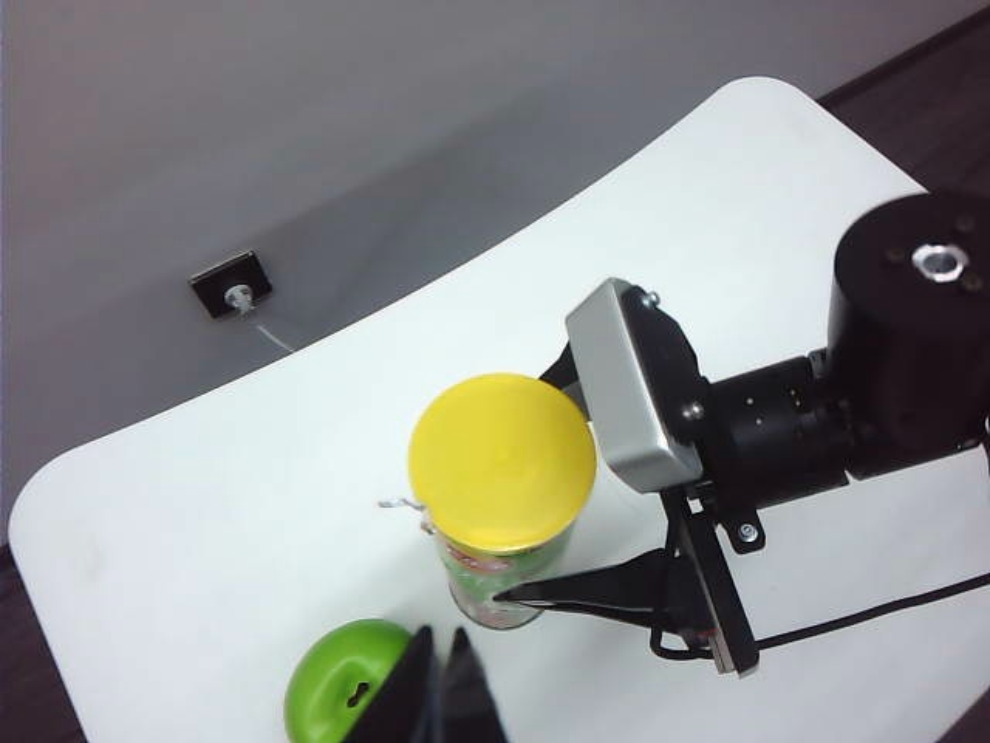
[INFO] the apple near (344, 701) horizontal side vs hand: left
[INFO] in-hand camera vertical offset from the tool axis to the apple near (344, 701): down: 9.2 inches
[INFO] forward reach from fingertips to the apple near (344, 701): 6.4 inches
